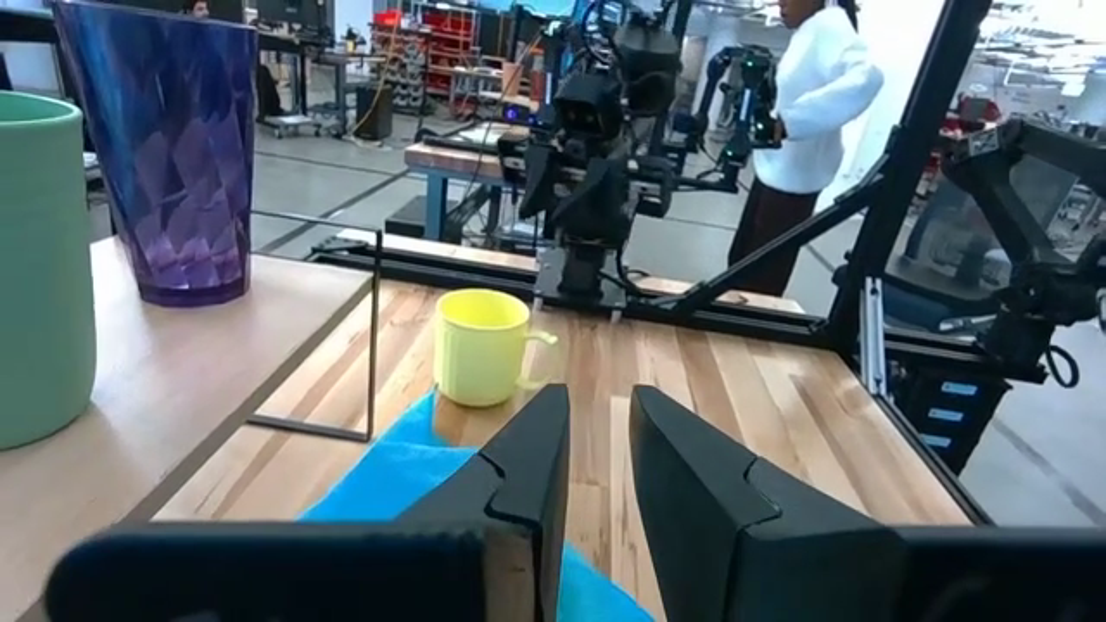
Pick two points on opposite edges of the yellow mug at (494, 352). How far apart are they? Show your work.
Real span: about 10.7 cm
Endpoints: (492, 404), (497, 293)
Span in pixels = sqrt((497 - 492)^2 + (404 - 293)^2) = 111 px
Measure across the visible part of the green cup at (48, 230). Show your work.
Real span: about 12.8 cm
Endpoints: (48, 99), (48, 434)
Span in pixels = 434 - 99 = 335 px
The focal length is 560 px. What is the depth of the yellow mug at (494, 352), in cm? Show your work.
Depth = focal length * real span / span in pixels = 560 * 10.7 / 111 = 54.0 cm
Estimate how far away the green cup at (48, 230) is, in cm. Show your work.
Depth = focal length * real span / span in pixels = 560 * 12.8 / 335 = 21.4 cm
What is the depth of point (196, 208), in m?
0.309
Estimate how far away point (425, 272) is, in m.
0.783
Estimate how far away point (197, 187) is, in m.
0.305
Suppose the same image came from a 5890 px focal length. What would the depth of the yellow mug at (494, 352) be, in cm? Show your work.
Depth = focal length * real span / span in pixels = 5890 * 10.7 / 111 = 567.8 cm
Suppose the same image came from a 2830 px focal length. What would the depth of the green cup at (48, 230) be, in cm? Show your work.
Depth = focal length * real span / span in pixels = 2830 * 12.8 / 335 = 108.1 cm
